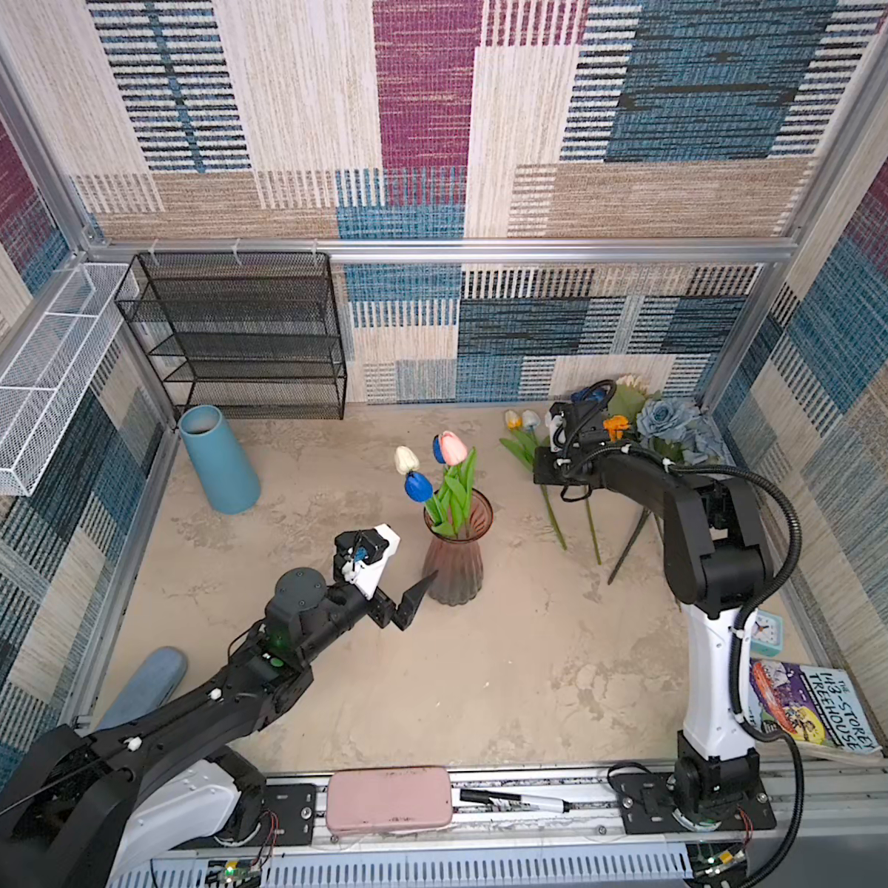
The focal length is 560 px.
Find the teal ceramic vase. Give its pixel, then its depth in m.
(217, 459), 0.920 m
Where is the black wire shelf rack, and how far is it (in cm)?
(241, 334), 112.5 cm
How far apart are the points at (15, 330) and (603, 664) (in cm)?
99.9
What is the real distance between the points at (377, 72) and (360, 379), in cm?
57.9
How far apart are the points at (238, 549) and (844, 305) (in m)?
1.079
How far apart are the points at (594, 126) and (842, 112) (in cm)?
37.3
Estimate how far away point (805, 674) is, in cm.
85.1
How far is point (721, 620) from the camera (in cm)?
61.0
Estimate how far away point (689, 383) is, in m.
1.263
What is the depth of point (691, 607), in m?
0.627
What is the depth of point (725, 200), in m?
0.944
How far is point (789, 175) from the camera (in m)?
0.912
